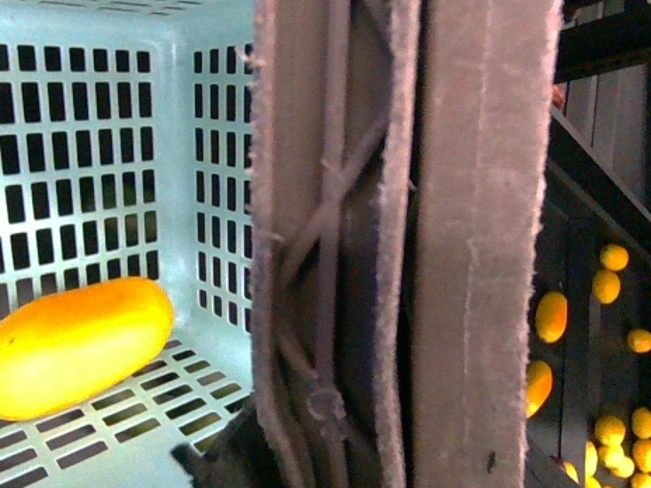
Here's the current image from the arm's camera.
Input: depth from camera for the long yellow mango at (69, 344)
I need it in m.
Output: It's 0.280 metres away.
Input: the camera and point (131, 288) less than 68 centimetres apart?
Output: Yes
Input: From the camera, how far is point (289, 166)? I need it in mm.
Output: 76 millimetres, roughly.
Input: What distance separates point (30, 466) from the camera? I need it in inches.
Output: Looks like 10.1 inches.
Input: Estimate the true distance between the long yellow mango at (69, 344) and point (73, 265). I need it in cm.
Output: Roughly 6.0 centimetres in a straight line.
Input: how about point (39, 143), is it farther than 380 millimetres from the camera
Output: No
